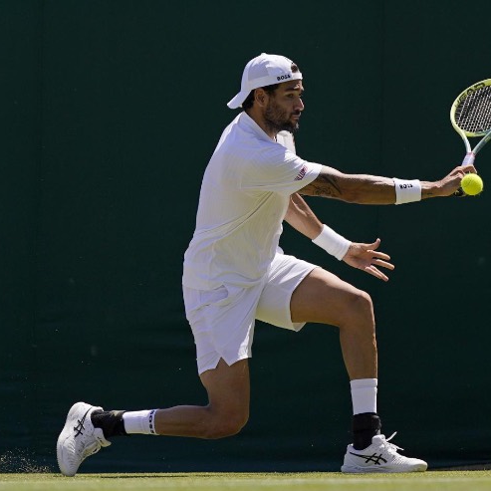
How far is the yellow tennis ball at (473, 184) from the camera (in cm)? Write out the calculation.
Endpoints: (460, 184), (483, 184)
Actual span: about 8.5 cm
Span in pixels = 483 - 460 = 23 px
Focal length: about 2850 px
Depth = focal length * actual span / span in pixels = 2850 * 8.5 / 23 = 1053.3 cm
